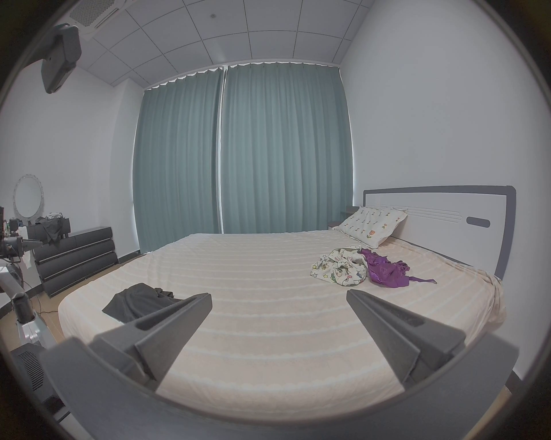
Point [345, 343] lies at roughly 289 mm from the camera.
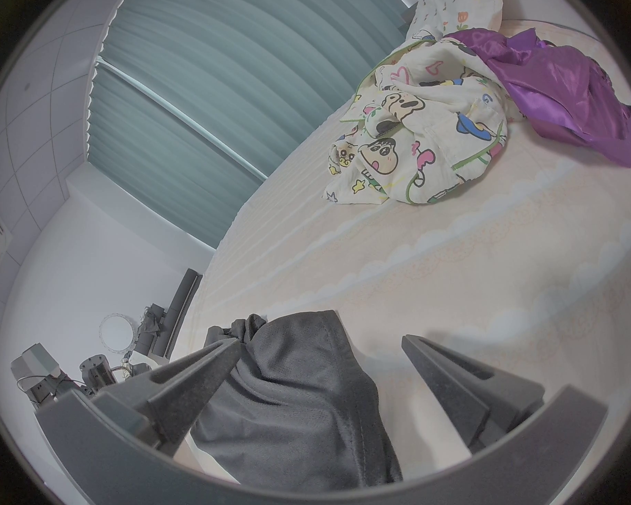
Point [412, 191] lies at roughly 143 mm from the camera.
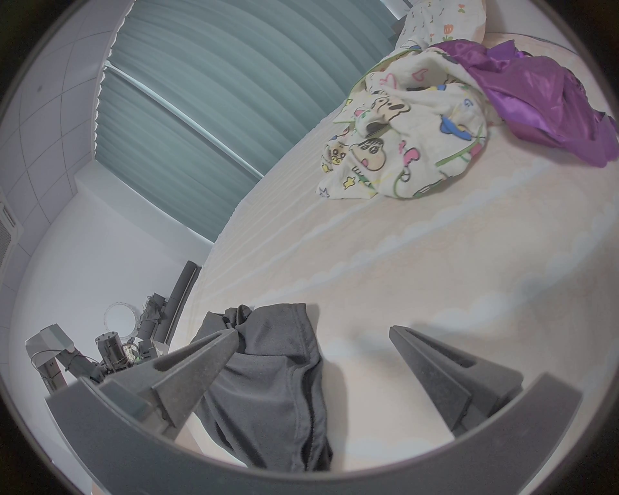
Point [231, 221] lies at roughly 1213 mm from the camera.
